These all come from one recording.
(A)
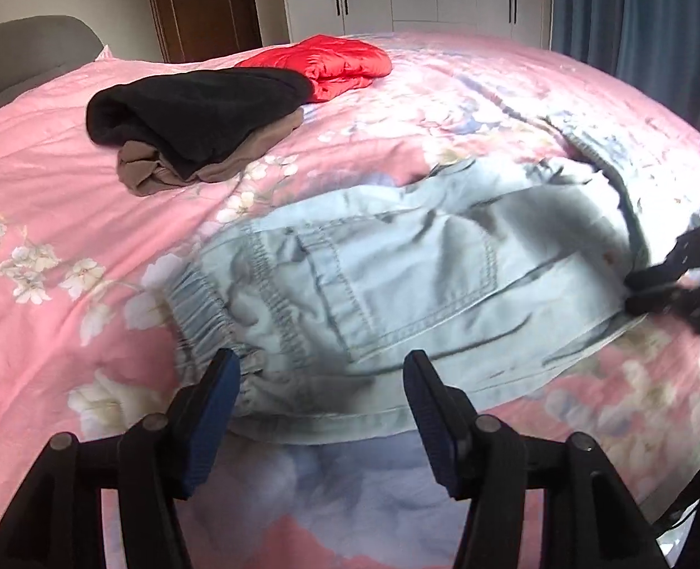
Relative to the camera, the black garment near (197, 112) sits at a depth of 31.9 cm.
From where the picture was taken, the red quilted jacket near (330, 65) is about 46.3 cm away.
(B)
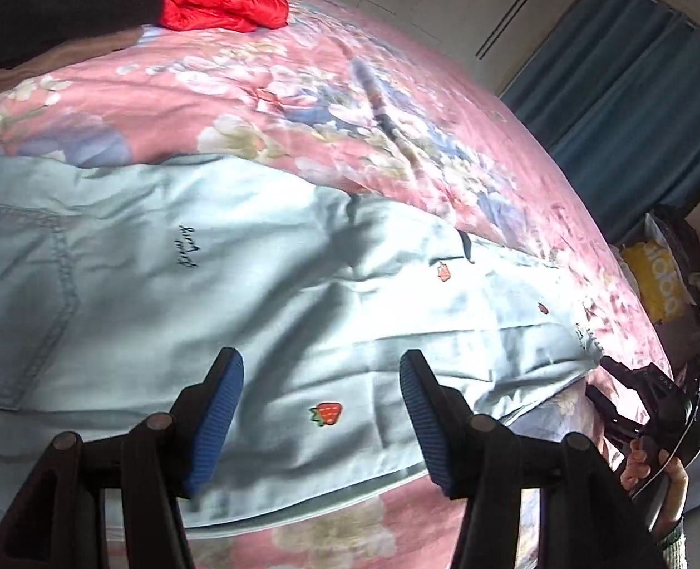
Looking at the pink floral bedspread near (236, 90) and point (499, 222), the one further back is point (499, 222).
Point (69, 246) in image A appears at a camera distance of 24.0 cm.
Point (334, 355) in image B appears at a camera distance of 17.1 cm.
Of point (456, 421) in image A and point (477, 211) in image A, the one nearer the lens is point (456, 421) in image A.
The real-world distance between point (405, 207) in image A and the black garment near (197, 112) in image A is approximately 26.1 cm.
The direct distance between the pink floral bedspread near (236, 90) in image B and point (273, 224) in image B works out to 20.1 cm.
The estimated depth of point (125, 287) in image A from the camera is 22.9 cm.
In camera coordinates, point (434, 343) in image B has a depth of 21.4 cm.
